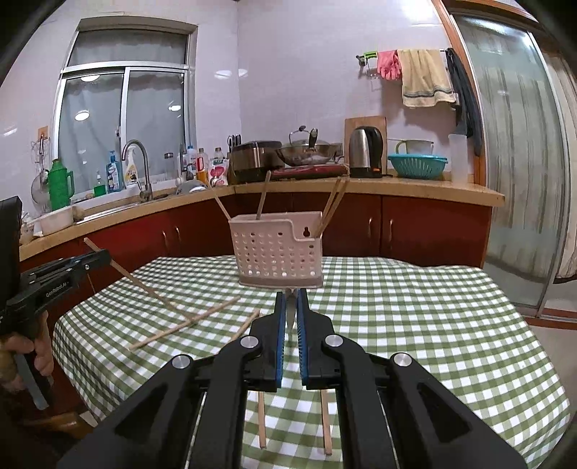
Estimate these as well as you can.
When point (450, 201) and point (205, 156) are compared by distance to the camera, the closer is point (450, 201).
When point (314, 143) and point (137, 219) are compared by distance to the camera, the closer is point (137, 219).
When point (415, 339) and point (351, 191) are compared by distance to the camera, the closer is point (415, 339).
